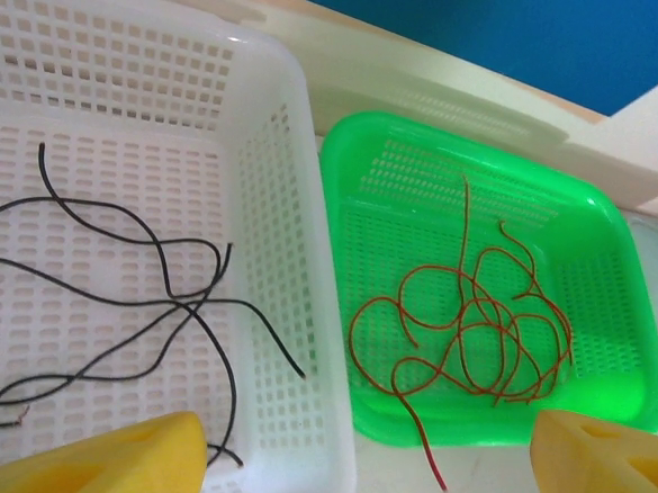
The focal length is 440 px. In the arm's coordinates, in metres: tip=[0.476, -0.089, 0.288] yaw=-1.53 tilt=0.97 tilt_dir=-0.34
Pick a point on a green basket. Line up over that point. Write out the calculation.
Green basket: pixel (394, 169)
Where the gripper would land: (189, 456)
Error right in the image ~ 0.138 m
Error up in the image ~ 0.250 m
Image right, in the arm's axes = (cos(yaw), sin(yaw)) = (cos(-1.53), sin(-1.53)) = (0.041, -0.999)
Image up, in the arm's axes = (-sin(yaw), cos(yaw)) = (0.999, 0.041)
Move = error right * image right + error up * image up = 0.138 * (0.041, -0.999) + 0.250 * (0.999, 0.041) = (0.255, -0.128) m
Target = tip + move = (0.476, -0.089) + (0.255, -0.128) = (0.731, -0.217) m
Length of the move = sqrt(0.255**2 + (-0.128)**2) = 0.285 m
Lined up before moving (within 0.02 m)? 0.285 >= 0.02, so no
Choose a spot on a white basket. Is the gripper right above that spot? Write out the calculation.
White basket: pixel (169, 111)
Where the gripper would land: (189, 456)
Error right in the image ~ -0.059 m
Error up in the image ~ 0.256 m
Image right, in the arm's axes = (cos(yaw), sin(yaw)) = (cos(-1.53), sin(-1.53)) = (0.041, -0.999)
Image up, in the arm's axes = (-sin(yaw), cos(yaw)) = (0.999, 0.041)
Move = error right * image right + error up * image up = -0.059 * (0.041, -0.999) + 0.256 * (0.999, 0.041) = (0.253, 0.069) m
Target = tip + move = (0.476, -0.089) + (0.253, 0.069) = (0.729, -0.020) m
Length of the move = sqrt(0.253**2 + 0.069**2) = 0.262 m
Lined up (within 0.02 m)? 0.262 >= 0.02, so no
